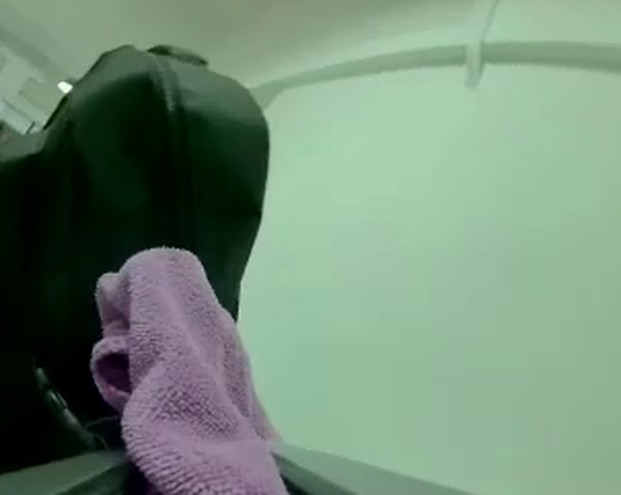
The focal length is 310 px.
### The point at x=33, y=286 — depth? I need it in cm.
Approximately 12.6 centimeters.

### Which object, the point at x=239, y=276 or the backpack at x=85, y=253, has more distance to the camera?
The point at x=239, y=276.

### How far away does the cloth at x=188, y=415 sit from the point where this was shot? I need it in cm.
Approximately 6.6 centimeters.

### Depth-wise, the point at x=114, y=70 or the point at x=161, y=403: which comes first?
The point at x=161, y=403.

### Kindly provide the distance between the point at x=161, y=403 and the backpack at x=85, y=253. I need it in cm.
Approximately 12.0 centimeters.

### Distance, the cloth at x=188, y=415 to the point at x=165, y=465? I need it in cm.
Approximately 1.4 centimeters.

